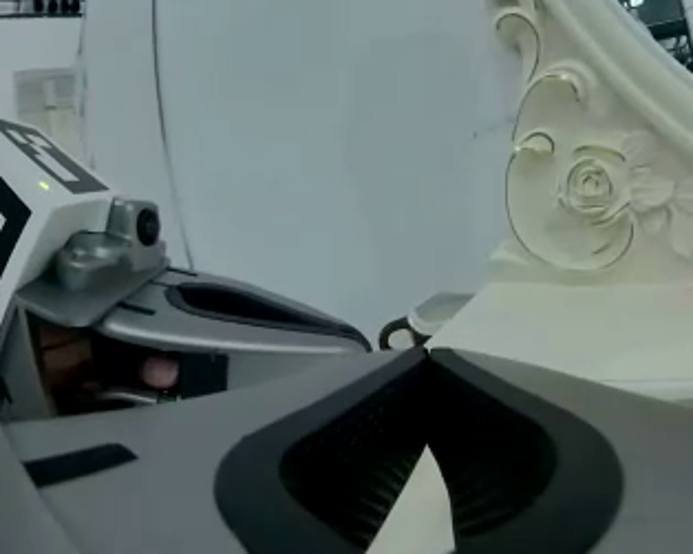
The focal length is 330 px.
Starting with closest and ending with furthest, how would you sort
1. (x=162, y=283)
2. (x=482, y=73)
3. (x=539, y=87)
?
(x=162, y=283)
(x=539, y=87)
(x=482, y=73)

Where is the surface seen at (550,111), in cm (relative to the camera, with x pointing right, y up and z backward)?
(16.9, 13.4, -21.8)

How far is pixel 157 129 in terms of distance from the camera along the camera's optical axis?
3.483 feet

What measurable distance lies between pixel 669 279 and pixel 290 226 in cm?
57.8

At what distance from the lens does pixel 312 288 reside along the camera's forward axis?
646mm

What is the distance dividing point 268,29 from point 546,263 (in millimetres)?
588

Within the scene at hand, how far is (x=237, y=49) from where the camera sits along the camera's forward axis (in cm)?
58.9

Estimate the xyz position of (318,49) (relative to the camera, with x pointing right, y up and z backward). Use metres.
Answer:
(-0.058, 0.331, -0.428)

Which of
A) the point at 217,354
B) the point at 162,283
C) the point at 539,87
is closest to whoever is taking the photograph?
the point at 217,354

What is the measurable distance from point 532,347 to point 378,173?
0.303 metres

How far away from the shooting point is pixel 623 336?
18.2 cm

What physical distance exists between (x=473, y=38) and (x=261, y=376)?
1.149 feet

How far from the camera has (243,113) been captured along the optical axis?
635mm

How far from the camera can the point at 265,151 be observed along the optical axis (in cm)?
61.2

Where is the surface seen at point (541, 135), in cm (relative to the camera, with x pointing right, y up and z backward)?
(16.5, 11.6, -23.1)

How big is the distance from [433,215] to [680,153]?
0.903ft

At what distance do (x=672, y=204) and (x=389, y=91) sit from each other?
0.336 meters

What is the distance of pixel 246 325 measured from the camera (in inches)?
5.48

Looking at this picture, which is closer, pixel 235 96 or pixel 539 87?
pixel 539 87

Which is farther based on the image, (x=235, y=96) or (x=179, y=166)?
(x=179, y=166)

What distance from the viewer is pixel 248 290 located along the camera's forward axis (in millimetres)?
180

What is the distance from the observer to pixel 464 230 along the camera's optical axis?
1.206ft
